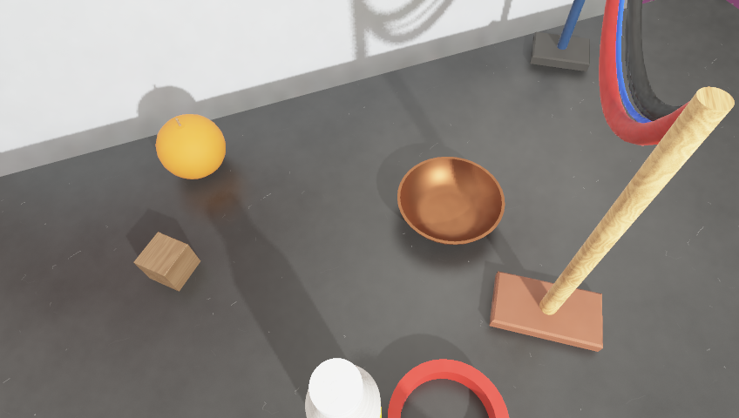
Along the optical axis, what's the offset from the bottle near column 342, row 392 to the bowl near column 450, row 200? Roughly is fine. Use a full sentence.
Behind the bottle near column 342, row 392, at a greater camera distance, sits the bowl near column 450, row 200, by 250mm.
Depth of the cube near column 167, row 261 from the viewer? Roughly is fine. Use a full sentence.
From the viewpoint of this photo, the cube near column 167, row 261 is 430mm away.
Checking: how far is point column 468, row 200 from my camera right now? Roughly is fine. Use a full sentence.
Looking through the camera, point column 468, row 200 is about 497mm away.
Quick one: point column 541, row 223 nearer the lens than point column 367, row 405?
No.
